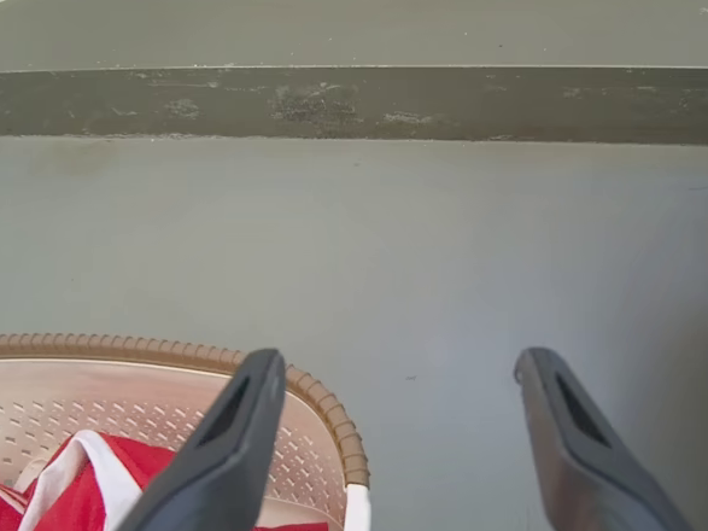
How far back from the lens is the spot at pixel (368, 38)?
Approximately 0.556 m.

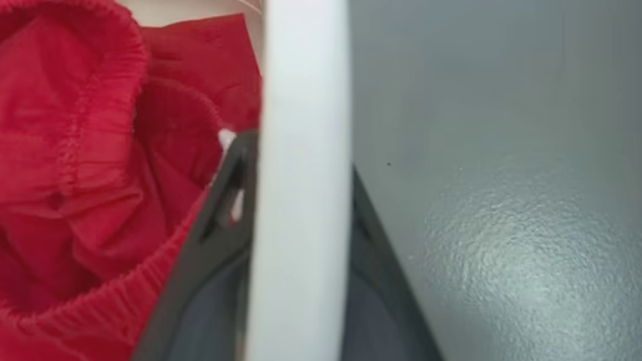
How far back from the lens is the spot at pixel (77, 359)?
Approximately 0.158 m.

